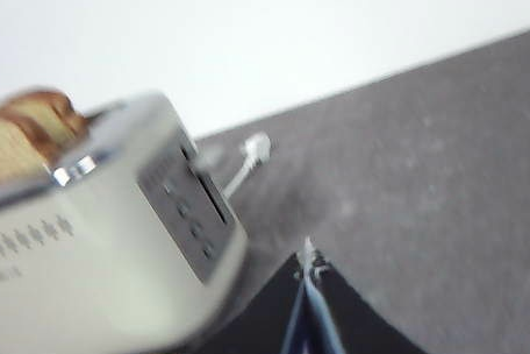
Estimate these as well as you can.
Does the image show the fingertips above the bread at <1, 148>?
No.
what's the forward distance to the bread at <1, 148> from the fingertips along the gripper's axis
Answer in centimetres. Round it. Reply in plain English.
Along the tool axis, the bread at <1, 148> sits beyond the tool tip by 28cm.
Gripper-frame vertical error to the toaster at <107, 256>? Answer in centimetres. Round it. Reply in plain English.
The up/down offset of the toaster at <107, 256> from the tool axis, in the end effector's frame, is 13cm down.
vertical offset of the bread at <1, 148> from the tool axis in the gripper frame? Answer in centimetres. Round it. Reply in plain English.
The TCP, moving up or down in gripper coordinates to center on the bread at <1, 148>, needs to go 7cm down.
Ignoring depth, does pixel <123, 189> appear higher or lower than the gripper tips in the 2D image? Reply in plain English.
Pixel <123, 189> is higher in the 2D image.
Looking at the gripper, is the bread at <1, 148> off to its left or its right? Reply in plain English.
To center on the bread at <1, 148>, the arm must translate left.
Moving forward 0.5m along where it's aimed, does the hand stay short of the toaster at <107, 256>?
No
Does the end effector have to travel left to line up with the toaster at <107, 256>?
Yes
